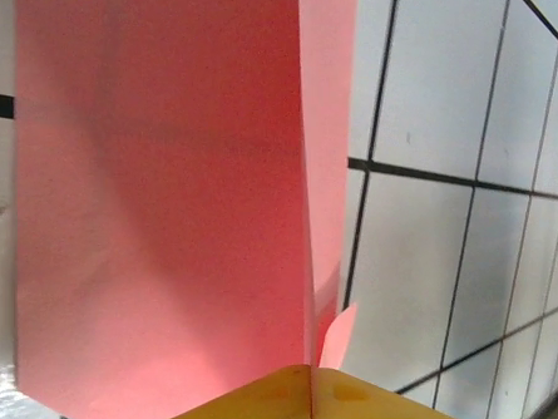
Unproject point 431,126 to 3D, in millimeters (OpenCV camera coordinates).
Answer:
(64, -35, 204)

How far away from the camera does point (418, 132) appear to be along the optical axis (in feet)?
0.64

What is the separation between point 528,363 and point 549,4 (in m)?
0.28

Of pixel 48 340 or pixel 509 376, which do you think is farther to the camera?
pixel 509 376

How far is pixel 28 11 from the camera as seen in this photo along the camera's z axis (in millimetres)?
88

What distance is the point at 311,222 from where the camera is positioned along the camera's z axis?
0.15 metres

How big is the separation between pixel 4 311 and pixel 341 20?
0.384 ft

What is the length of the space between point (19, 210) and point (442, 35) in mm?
169

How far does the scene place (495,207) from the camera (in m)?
0.28

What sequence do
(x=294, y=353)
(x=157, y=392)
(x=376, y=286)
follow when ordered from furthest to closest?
(x=376, y=286) → (x=294, y=353) → (x=157, y=392)

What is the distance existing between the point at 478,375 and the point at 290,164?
0.774 feet

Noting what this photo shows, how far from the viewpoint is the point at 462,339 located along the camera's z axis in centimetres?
27.5

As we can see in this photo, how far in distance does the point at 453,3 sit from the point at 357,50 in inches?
2.73

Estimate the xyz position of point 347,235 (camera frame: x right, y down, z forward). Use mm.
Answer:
(24, 9, 173)

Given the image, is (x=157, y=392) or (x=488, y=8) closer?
(x=157, y=392)

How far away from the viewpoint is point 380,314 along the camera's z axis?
200mm

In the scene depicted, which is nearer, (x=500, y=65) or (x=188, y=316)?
(x=188, y=316)

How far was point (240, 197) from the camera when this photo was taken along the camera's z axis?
0.13 metres

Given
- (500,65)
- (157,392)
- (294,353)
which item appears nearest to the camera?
(157,392)

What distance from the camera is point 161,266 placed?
0.386 feet

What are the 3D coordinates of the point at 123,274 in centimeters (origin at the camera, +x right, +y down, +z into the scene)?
(-3.4, 1.4, 11.1)

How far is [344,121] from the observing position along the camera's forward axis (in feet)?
0.52

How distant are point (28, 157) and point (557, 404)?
2.196 feet
